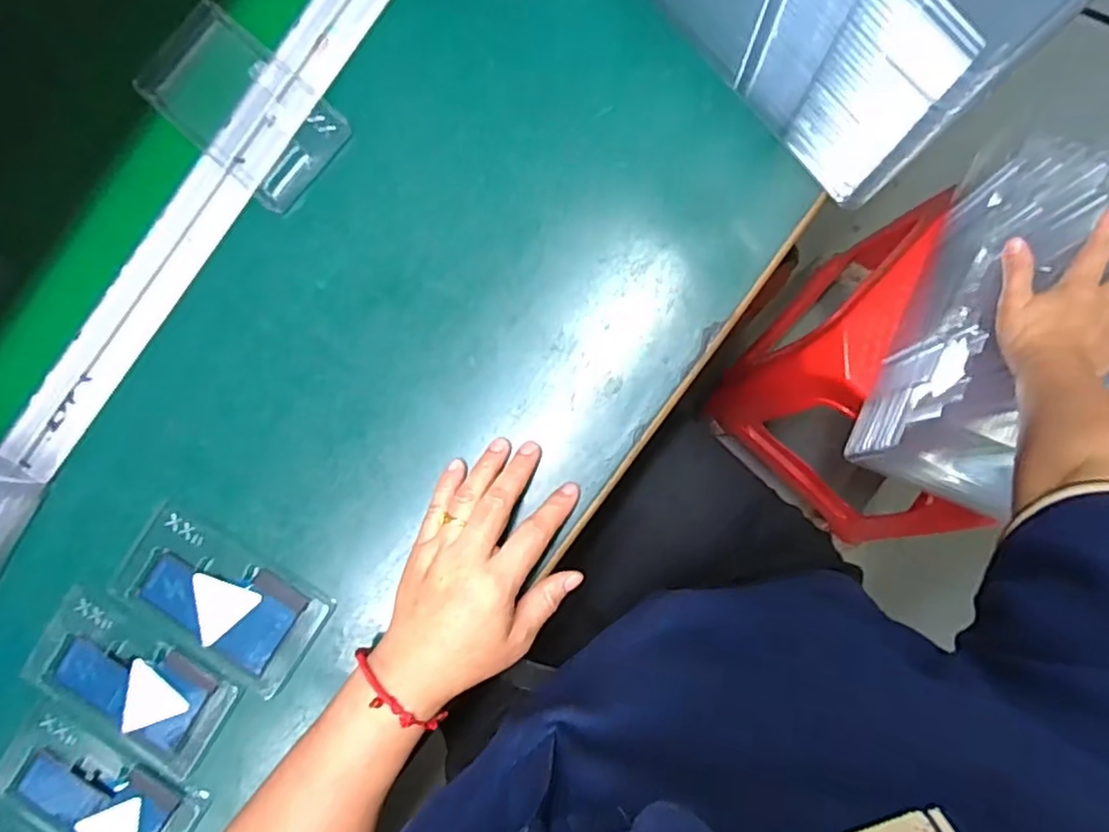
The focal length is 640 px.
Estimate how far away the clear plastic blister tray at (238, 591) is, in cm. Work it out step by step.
Edge pixels: (131, 549), (302, 658)
True size ≈ 12.9 cm
Size in the image = √((302 - 131)² + (658 - 549)²) = 203 px
Distance from the camera = focal length × true size / size in the image = 640 × 12.9 / 203 = 40.7 cm
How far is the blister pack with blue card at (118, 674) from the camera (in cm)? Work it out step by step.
Edge pixels: (50, 622), (214, 735)
True size ≈ 12.9 cm
Size in the image = √((214 - 50)² + (735 - 622)²) = 199 px
Distance from the camera = focal length × true size / size in the image = 640 × 12.9 / 199 = 41.5 cm
